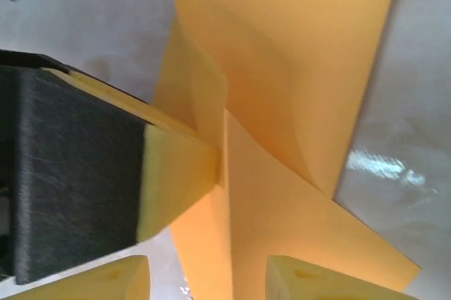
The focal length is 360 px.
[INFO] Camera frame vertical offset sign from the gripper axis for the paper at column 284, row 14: up
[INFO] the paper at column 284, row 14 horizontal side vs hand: right
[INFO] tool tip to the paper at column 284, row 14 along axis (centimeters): 7.8
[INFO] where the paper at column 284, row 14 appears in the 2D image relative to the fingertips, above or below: above
